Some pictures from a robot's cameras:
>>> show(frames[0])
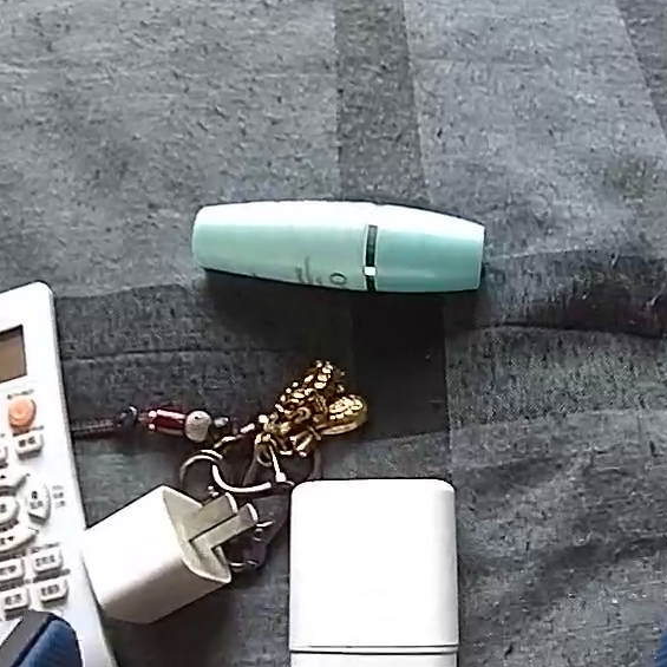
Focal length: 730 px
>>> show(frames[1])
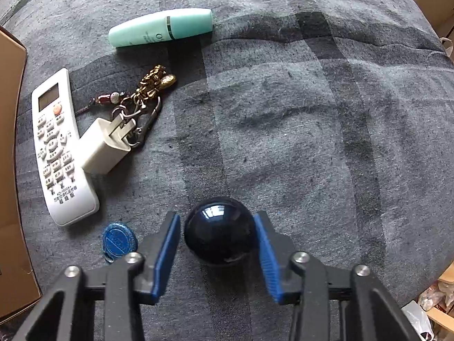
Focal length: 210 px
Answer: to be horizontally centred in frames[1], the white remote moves right.
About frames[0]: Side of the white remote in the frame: left.
